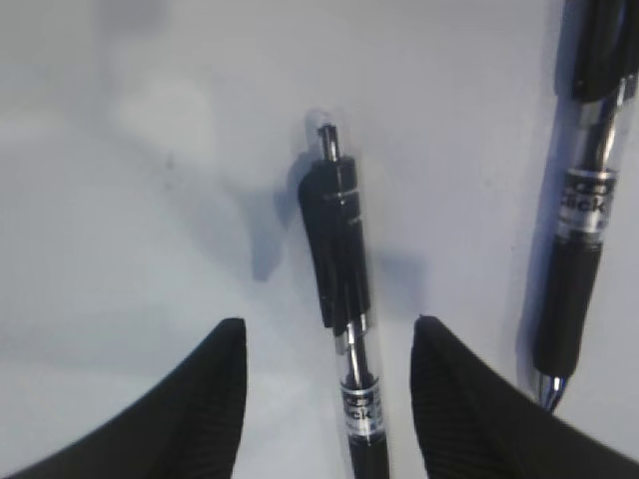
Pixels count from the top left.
1. For a straight-on approach to the pen at pixel x=329, y=197, what lateral and vertical repositioning does the gripper need first? Use millimetres. Digits only. Use signs: + is left and down.
+0, -34
2. Ignoring left-right and up-down, how far ahead of the fingers along the tool axis is the pen at pixel x=329, y=197? Use millimetres. Digits only.
18
